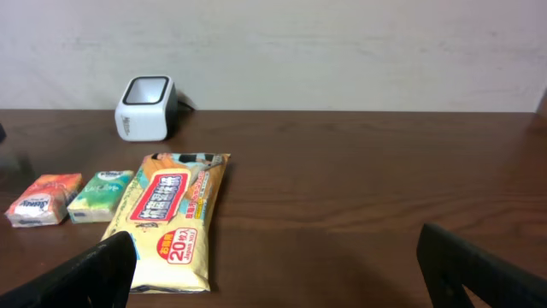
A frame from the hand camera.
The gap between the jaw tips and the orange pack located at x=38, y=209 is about 34.0 cm.
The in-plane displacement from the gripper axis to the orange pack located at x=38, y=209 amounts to 26.3 cm left and 11.5 cm down.
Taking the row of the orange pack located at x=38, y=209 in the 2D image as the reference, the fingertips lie below it.
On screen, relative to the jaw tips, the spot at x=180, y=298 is lower.
